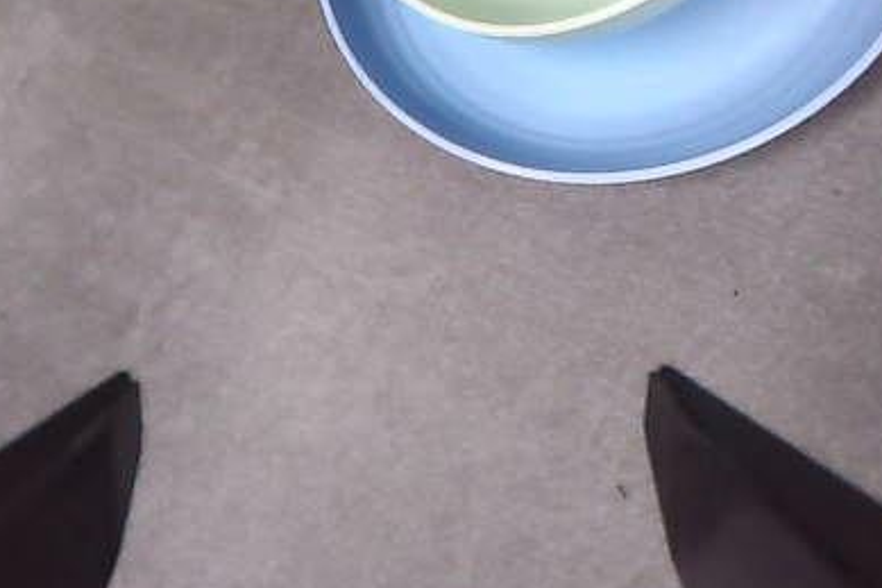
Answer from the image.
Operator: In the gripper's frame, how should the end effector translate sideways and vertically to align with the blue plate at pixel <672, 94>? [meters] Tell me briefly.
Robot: The gripper should go 0.090 m right and 0.028 m down.
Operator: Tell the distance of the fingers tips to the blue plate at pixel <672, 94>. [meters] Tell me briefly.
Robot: Something like 0.230 m.
